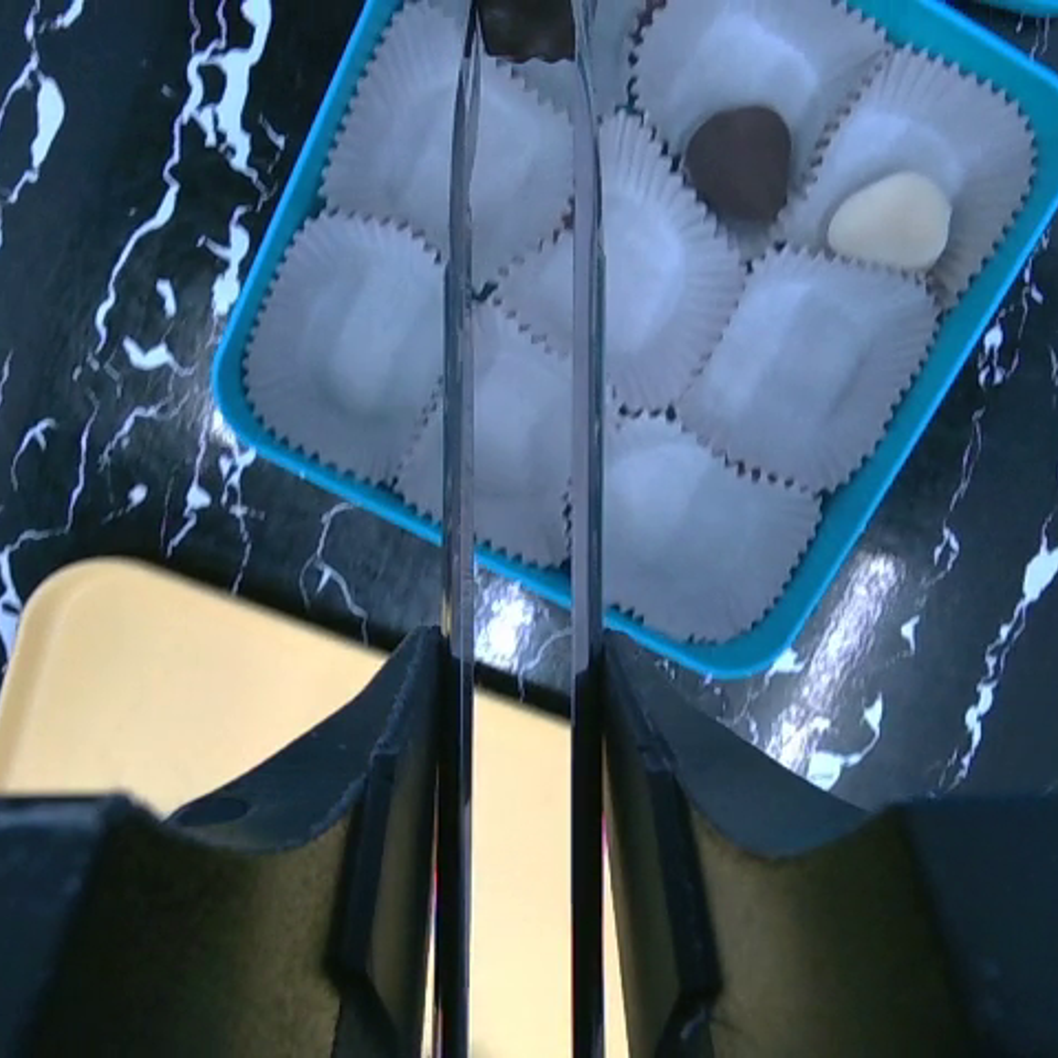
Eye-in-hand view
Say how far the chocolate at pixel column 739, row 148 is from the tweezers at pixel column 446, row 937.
Roughly 0.232 meters.
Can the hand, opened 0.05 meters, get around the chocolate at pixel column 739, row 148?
Yes
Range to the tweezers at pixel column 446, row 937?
0.111 meters.
